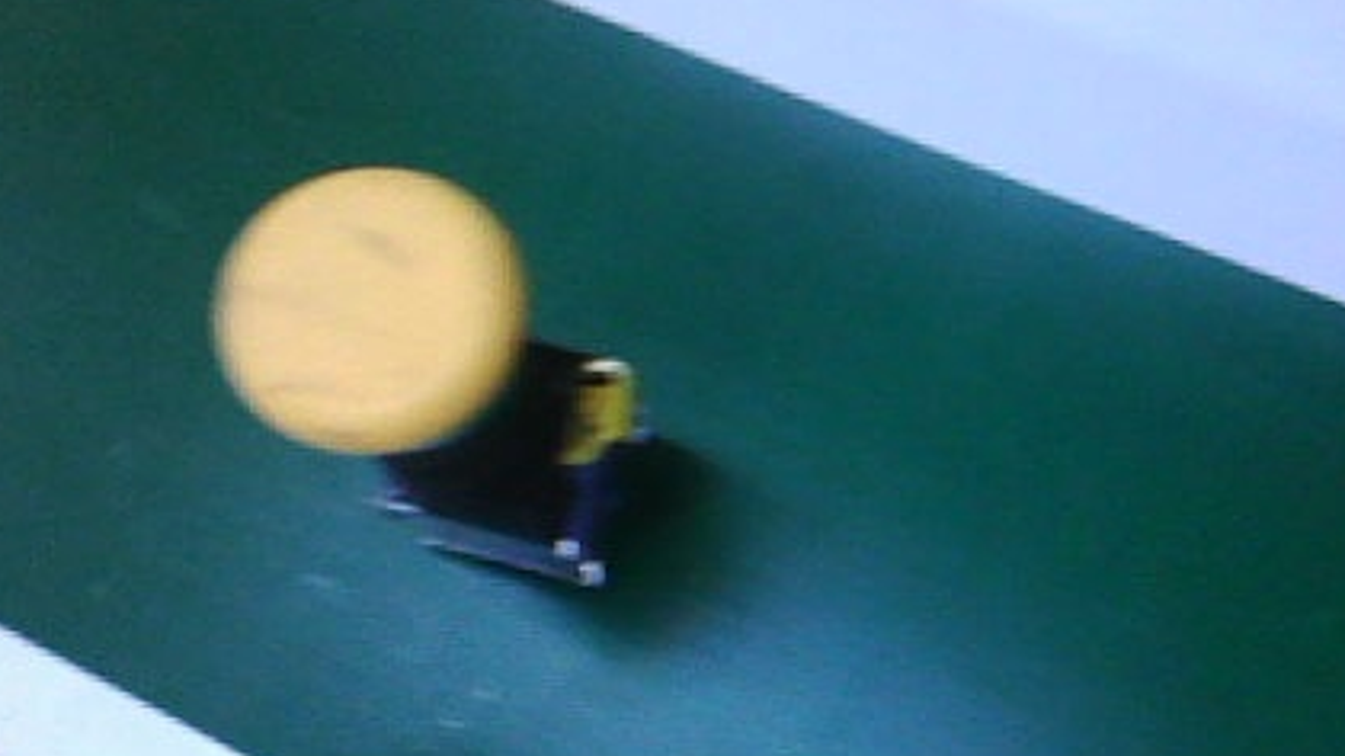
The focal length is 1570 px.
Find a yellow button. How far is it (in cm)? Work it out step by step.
Position in the image: (373, 286)
Opposite edges: (216, 310), (526, 310)
Span in pixels = 526 - 216 = 310 px
True span ~ 3.7 cm
Distance from the camera = focal length * true span / span in pixels = 1570 * 3.7 / 310 = 18.7 cm
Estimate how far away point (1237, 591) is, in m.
0.247
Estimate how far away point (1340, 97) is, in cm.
34.7
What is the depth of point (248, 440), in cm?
27.2
